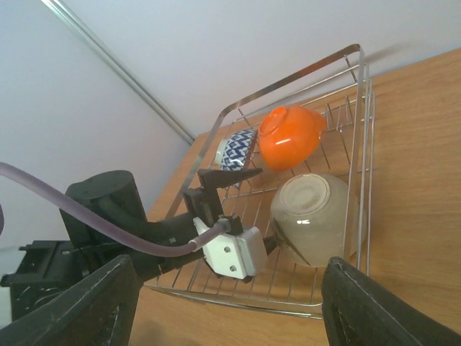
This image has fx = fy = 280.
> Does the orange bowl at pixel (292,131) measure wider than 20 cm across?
No
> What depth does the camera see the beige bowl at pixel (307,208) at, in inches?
12
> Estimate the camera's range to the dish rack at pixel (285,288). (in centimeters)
37
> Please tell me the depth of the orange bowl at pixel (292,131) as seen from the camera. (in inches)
16
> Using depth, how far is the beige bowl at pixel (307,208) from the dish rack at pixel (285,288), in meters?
0.13
